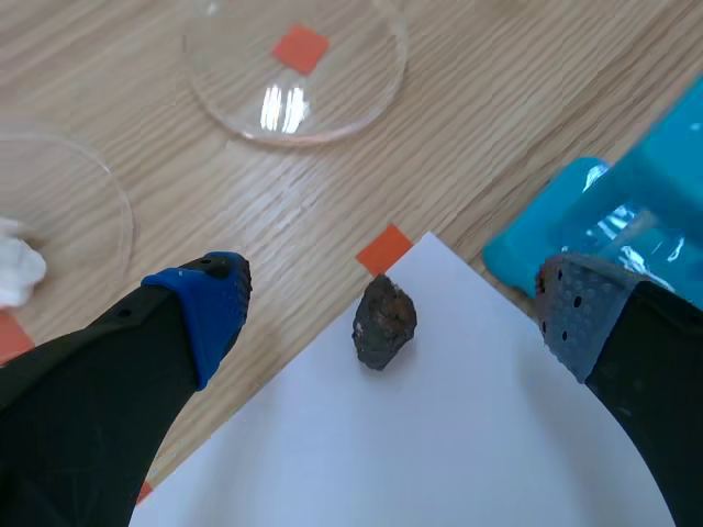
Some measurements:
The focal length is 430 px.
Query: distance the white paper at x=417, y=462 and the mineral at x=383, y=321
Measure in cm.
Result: As the crow flies, the white paper to the mineral is 4.6 cm.
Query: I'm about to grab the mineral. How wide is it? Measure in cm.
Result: The width across the mineral works out to 2.2 cm.
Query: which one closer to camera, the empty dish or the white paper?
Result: Of the empty dish and the white paper, the camera is closer to the white paper.
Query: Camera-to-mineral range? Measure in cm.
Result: In this image, the depth of the mineral is roughly 12.5 cm.
